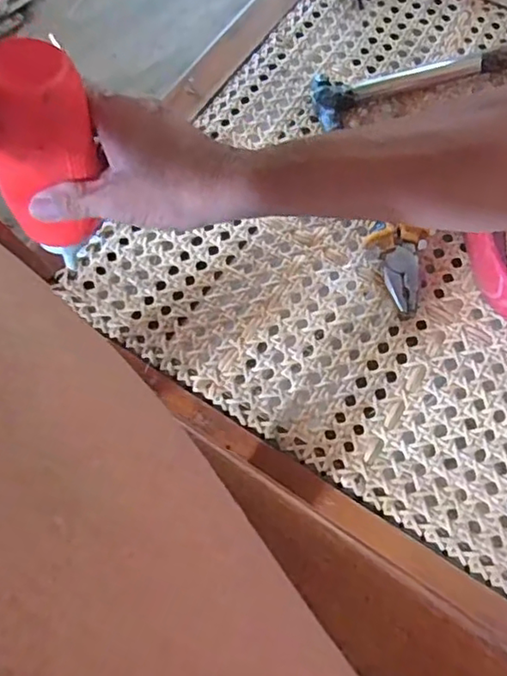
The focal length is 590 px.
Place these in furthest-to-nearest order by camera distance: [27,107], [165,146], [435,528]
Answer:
[435,528] > [165,146] > [27,107]

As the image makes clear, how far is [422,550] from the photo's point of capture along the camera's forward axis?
0.384 meters

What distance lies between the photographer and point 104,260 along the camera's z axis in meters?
0.469

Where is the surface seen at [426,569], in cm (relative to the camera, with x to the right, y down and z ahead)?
(10.8, 14.2, 37.5)

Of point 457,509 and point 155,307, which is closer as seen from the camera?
point 457,509

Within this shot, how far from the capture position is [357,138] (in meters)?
0.326

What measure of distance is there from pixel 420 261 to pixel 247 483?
1.105 ft

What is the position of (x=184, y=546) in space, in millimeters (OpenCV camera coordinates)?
(-12, 36, 110)

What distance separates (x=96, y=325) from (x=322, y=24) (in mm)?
348

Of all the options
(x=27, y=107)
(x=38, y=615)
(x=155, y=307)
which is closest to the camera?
(x=38, y=615)

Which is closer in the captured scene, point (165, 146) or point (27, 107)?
point (27, 107)

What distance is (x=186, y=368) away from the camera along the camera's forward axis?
1.433 ft

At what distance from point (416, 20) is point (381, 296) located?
288 millimetres

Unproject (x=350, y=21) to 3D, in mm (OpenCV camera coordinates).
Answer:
(91, -300, 530)

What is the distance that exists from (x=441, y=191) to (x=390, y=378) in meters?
0.151

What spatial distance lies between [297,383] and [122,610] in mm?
332

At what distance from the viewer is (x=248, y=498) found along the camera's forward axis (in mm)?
149

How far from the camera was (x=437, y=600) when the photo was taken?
0.141m

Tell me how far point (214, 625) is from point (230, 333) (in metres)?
0.340

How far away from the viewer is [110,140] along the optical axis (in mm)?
355

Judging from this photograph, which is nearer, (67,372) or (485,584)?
(67,372)

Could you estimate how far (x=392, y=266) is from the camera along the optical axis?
1.422ft

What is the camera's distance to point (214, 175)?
1.148 ft
